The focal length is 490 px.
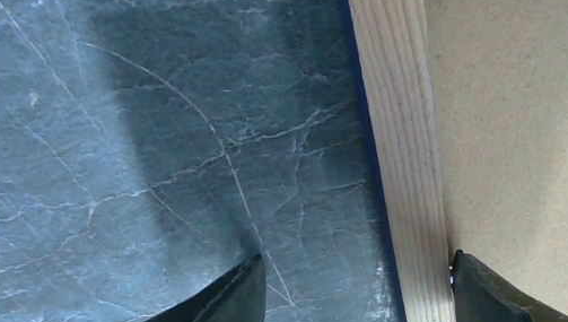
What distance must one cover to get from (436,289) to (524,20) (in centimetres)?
8.7

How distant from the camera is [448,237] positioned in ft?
0.504

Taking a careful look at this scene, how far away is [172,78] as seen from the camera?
0.398ft

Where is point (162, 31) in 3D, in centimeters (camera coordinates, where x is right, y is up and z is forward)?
(-2.6, 2.8, 11.6)

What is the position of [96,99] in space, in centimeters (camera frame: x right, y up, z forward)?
(-4.2, 1.4, 12.3)

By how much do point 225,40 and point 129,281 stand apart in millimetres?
79

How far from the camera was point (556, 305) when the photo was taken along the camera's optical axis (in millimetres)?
175

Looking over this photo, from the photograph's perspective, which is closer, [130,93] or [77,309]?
[130,93]

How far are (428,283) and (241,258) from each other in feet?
0.199

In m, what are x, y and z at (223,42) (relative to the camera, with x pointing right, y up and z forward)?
(-0.013, 0.027, 0.118)

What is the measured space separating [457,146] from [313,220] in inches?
1.88

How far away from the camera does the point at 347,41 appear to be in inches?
4.67

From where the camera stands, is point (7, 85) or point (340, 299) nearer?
point (7, 85)

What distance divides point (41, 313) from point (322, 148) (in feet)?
0.321

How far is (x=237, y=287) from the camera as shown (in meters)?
0.114

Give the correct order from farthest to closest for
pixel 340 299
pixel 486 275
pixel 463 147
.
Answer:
pixel 340 299 → pixel 463 147 → pixel 486 275

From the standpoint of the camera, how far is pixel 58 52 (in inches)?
4.62

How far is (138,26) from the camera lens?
0.378 ft

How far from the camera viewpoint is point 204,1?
113mm

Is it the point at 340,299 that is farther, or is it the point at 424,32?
the point at 340,299

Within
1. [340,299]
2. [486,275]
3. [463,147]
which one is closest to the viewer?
[486,275]

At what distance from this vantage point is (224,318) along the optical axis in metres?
0.102
